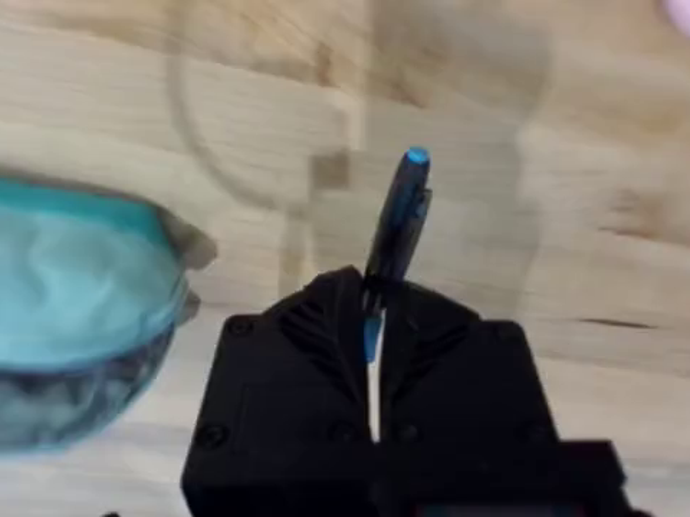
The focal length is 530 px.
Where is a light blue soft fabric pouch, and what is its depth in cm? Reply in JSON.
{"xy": [45, 292], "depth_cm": 21.5}
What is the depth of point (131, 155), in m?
0.26
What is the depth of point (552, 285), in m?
0.32
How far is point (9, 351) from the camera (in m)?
0.21
